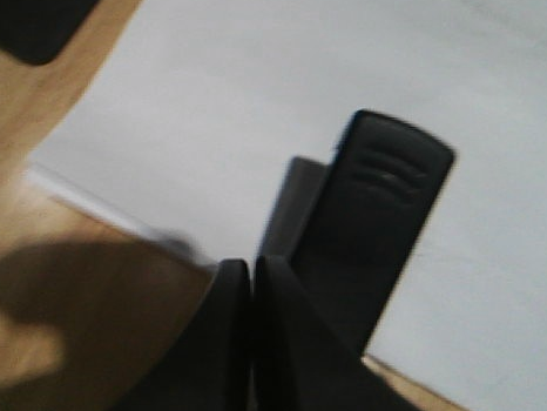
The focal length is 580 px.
> How far into the scene is the surface at [315, 229], counting from the camera?
about 6.7 inches
> I'd like to know the distance between the white paper at [357, 51] and the black stapler at [380, 213].
about 4.7 inches
> What's the distance to the white paper at [357, 51] from the camera position?
about 10.3 inches
> Tell me how far into the scene the black stapler at [380, 213] sits, measured from the camera.
about 6.6 inches
> Depth reading at the surface at [544, 388]?
about 9.6 inches
> Find how much deeper the surface at [457, 56] is than the surface at [237, 379] in this image.
about 7.2 inches
